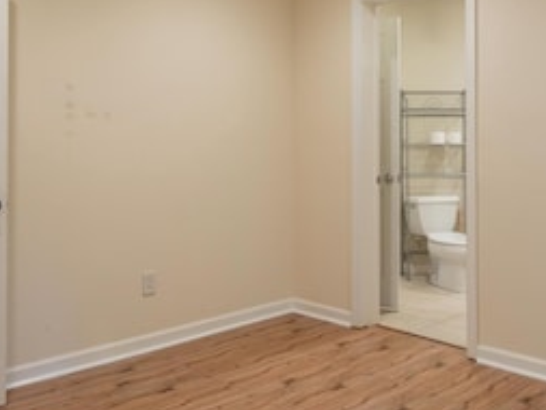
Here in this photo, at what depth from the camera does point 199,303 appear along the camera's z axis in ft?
12.7

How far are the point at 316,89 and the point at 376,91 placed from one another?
0.43 metres

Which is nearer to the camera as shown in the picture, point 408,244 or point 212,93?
point 212,93

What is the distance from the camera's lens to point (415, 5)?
5621 millimetres

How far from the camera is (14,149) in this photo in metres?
2.98

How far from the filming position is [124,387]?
3.10 m

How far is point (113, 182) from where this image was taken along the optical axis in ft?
11.1

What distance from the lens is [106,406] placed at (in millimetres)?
2881

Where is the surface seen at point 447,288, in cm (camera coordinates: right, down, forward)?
(143, 66, 509)

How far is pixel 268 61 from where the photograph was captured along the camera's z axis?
413 cm

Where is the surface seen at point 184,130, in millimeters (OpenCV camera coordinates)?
(-548, -473, 3704)

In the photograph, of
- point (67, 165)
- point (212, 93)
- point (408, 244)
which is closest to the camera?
point (67, 165)

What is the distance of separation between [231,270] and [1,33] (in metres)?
2.05

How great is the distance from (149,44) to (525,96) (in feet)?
6.90

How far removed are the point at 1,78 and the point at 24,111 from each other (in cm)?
33

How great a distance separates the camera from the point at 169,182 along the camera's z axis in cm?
365

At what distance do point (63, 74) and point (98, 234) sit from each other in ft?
2.89

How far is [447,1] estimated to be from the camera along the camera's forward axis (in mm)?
5513

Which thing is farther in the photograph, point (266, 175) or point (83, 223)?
point (266, 175)

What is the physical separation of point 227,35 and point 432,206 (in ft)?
7.87

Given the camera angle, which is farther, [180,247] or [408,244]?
[408,244]

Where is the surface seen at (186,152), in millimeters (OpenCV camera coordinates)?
(-536, -342, 3726)

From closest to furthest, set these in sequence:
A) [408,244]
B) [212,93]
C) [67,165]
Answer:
1. [67,165]
2. [212,93]
3. [408,244]
